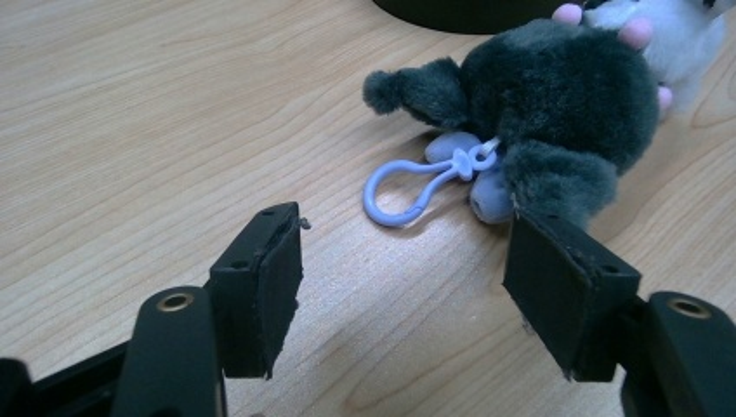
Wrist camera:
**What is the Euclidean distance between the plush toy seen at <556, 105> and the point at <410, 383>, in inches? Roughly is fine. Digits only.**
4

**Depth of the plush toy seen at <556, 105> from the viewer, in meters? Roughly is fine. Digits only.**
0.12

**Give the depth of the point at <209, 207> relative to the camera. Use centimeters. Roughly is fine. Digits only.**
15

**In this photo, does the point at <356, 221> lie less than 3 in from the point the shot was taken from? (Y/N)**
N

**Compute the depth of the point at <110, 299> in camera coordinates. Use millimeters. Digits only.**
132

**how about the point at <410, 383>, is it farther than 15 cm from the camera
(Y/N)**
N

